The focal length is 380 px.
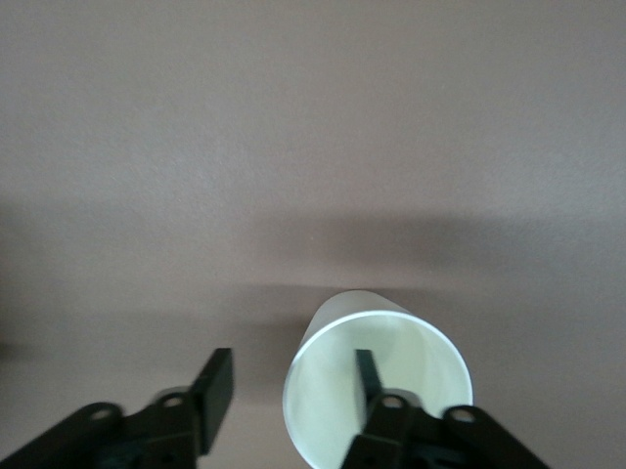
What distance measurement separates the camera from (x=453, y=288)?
0.23m

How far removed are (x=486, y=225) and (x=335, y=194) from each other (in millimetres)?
94

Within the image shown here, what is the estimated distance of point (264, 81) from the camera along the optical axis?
0.22 meters

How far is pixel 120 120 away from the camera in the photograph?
0.22 meters

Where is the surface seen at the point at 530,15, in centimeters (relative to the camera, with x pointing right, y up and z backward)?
(12.5, 13.0, -21.8)

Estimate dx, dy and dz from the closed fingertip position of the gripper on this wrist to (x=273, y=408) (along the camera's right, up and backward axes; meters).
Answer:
(-0.017, -0.046, -0.075)

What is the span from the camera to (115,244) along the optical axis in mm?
229

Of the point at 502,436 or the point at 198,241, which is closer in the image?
the point at 502,436

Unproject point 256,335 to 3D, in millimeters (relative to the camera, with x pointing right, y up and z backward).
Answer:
(-37, -60, -235)

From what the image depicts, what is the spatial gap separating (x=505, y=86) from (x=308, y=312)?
0.18 meters

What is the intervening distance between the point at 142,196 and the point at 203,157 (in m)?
0.04

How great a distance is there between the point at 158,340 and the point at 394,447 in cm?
18.7

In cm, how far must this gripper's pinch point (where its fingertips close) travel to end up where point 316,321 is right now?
3.2

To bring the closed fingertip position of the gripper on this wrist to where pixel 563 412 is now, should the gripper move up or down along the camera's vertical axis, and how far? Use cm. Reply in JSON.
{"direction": "down", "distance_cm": 5.0}

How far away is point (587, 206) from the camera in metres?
0.23

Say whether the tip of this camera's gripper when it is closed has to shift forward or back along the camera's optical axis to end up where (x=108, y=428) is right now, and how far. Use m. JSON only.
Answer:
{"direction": "back", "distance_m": 0.062}

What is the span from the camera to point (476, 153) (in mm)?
226

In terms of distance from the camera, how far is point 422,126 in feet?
0.73

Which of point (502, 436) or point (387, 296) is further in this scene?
point (387, 296)

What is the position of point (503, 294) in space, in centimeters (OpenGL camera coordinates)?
(11.6, -3.5, -23.4)

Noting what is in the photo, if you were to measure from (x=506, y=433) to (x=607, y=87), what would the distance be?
0.732ft

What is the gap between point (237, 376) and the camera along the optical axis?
237mm

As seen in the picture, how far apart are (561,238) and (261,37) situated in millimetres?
217

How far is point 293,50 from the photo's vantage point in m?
0.22
